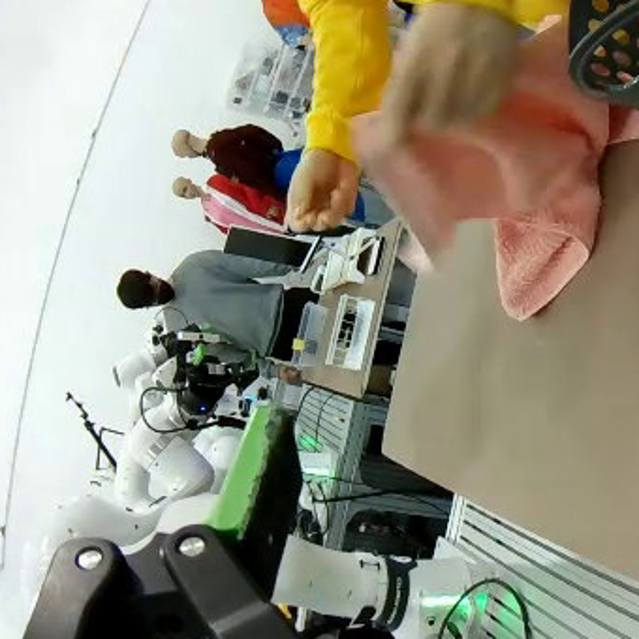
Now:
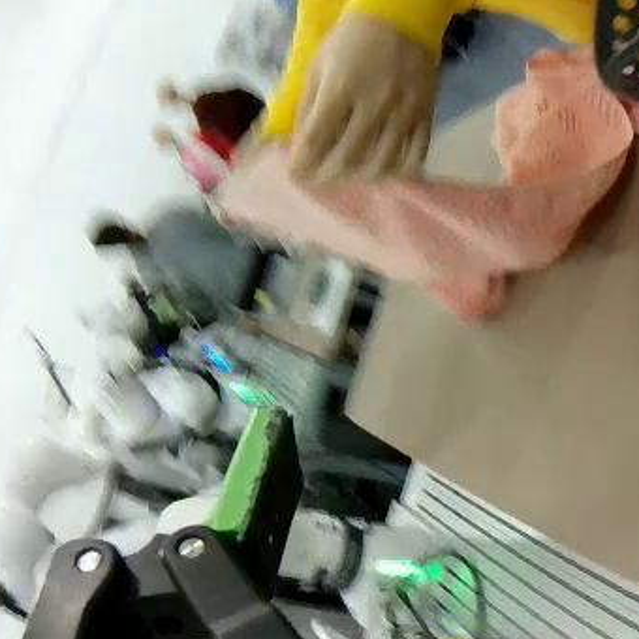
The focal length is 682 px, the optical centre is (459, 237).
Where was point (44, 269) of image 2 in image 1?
[74, 324]
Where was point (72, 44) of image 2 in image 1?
[84, 100]
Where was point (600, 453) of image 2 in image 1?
[620, 462]
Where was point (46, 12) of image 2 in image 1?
[55, 70]
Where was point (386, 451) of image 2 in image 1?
[428, 487]
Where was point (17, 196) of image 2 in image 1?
[42, 254]
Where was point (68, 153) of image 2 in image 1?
[89, 208]
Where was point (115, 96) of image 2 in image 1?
[131, 149]
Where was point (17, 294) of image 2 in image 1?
[49, 350]
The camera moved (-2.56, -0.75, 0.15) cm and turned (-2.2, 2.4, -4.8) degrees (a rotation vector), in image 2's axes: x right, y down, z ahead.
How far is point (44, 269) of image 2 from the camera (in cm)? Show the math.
Match in image 1: (74, 324)
Lens distortion: too large to triangulate
Estimated depth ~ 371.2 cm
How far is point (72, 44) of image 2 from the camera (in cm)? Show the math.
Match in image 1: (84, 100)
Lens distortion: too large to triangulate
Estimated depth ~ 377.7 cm
